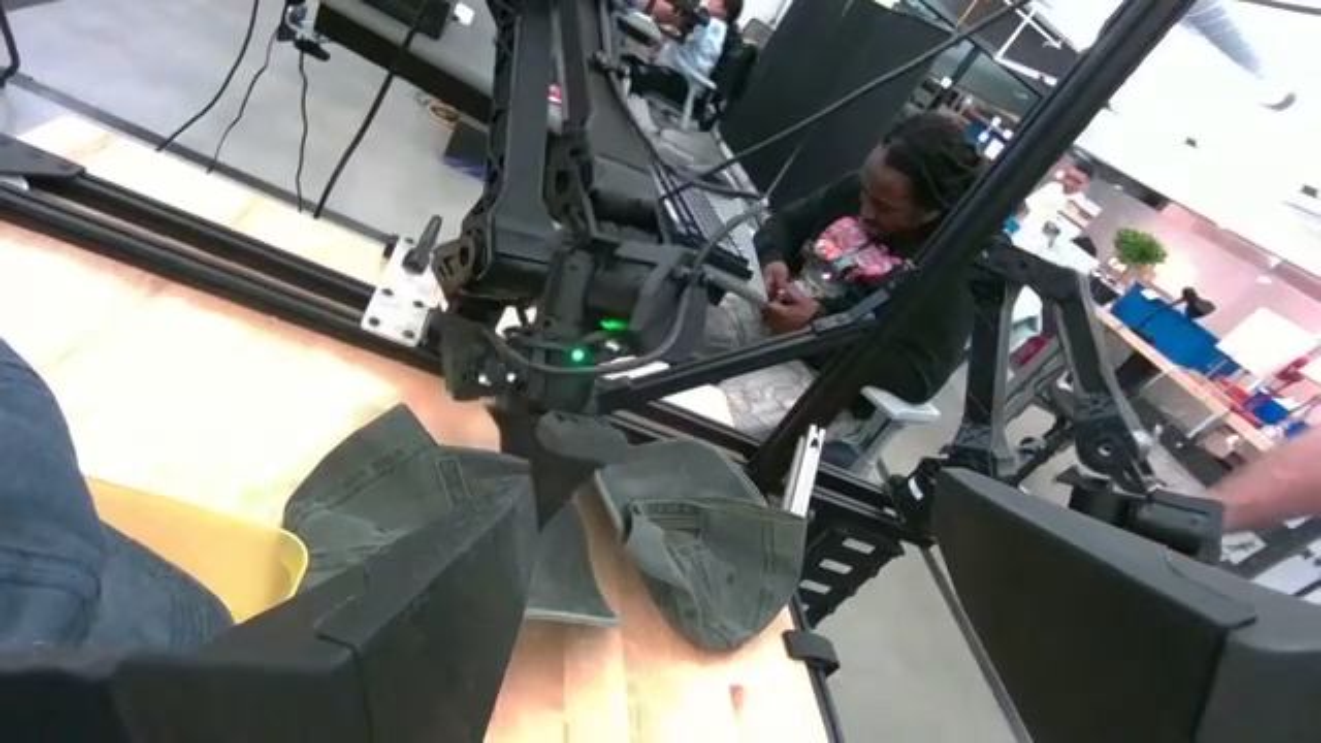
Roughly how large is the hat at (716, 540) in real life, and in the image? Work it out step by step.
Actual size ~ 20.5 cm
Edges: (655, 443), (769, 625)
Size in pixels = sqrt((769 - 655)**2 + (625 - 443)**2) = 215 px
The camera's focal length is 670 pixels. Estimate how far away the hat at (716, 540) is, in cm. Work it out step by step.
Distance from the camera = focal length * actual size / size in pixels = 670 * 20.5 / 215 = 63.9 cm
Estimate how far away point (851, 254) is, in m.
1.552
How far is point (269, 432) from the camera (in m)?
0.481
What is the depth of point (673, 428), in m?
0.761
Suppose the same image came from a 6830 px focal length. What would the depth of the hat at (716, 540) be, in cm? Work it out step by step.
Distance from the camera = focal length * actual size / size in pixels = 6830 * 20.5 / 215 = 651.2 cm
